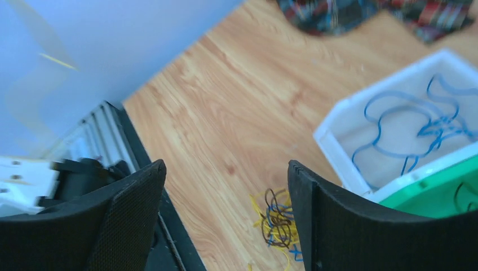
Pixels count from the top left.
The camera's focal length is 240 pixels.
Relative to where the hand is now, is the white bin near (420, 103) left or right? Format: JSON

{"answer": "right"}

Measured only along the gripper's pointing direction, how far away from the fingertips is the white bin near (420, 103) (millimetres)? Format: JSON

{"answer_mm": 168}

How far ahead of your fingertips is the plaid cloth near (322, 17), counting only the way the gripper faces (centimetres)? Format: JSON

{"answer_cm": 38.1}

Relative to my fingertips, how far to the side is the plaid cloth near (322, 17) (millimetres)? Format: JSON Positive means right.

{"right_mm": 167}

